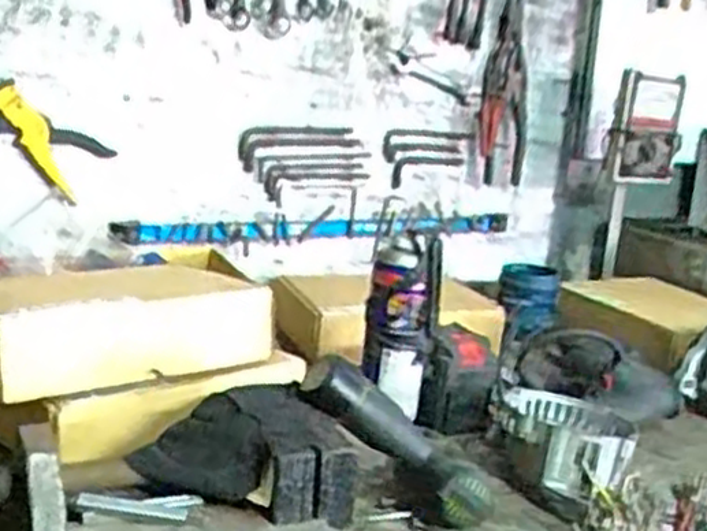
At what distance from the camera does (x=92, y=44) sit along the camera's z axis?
1.255 meters

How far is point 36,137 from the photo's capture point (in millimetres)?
1229

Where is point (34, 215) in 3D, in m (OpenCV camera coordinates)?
(-0.415, -0.065, 1.239)

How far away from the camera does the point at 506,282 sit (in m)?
1.437

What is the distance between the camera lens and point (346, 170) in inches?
57.90

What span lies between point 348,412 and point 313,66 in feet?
2.399

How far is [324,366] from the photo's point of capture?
826mm

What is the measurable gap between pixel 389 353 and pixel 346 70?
608mm

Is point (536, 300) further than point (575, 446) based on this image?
Yes

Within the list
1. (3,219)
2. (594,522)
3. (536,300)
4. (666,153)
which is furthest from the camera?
(666,153)

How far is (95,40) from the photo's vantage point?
4.128 feet

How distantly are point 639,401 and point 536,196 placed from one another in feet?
2.058

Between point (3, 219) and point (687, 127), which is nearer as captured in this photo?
point (3, 219)

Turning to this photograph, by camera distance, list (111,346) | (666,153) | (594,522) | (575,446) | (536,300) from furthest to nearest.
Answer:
(666,153) > (536,300) > (111,346) > (575,446) > (594,522)

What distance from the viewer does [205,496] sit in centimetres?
76.4

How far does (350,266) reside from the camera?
1474 millimetres

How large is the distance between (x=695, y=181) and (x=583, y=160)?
0.317m

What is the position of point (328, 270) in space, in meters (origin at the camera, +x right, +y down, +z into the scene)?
(-0.039, 0.008, 1.486)

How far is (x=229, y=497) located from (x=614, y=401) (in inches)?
20.95

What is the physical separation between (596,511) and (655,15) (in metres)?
1.400

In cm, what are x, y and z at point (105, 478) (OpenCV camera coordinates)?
(-19.9, 17.1, 76.4)

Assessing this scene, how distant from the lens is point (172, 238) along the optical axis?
1345 millimetres

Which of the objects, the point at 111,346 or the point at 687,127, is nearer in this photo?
the point at 111,346
